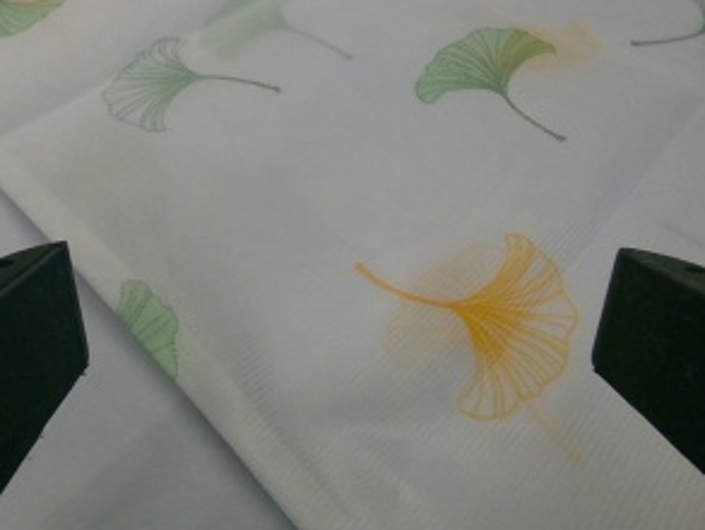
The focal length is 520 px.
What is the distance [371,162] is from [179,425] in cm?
10.2

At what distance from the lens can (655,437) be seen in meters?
0.14

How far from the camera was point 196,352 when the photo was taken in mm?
134

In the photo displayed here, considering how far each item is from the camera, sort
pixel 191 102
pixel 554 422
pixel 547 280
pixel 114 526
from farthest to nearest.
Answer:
1. pixel 191 102
2. pixel 547 280
3. pixel 554 422
4. pixel 114 526

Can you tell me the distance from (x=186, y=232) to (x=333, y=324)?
2.10 inches

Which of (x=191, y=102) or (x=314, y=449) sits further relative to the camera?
(x=191, y=102)

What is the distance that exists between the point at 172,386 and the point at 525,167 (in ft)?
0.43

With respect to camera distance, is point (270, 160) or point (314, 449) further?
point (270, 160)

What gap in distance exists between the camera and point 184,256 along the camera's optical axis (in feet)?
0.49

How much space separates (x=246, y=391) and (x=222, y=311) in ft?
0.08

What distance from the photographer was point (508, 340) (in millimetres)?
145

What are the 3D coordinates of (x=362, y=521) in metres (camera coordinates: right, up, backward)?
(0.002, -0.058, -0.118)

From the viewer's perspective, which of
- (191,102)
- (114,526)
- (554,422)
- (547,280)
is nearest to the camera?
(114,526)

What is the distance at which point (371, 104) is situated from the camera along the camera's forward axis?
19.2cm

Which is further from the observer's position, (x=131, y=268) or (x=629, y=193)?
(x=629, y=193)

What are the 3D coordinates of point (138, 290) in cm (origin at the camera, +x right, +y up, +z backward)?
(-6.1, -0.7, -14.3)

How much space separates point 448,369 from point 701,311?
0.235 feet

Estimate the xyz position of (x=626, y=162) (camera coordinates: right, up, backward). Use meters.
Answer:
(0.092, 0.034, -0.185)

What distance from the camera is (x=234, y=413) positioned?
0.13 m

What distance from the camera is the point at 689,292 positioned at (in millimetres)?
76

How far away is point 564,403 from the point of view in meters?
0.14

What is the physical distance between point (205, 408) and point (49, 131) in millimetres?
117

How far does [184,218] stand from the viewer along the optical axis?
0.16 metres
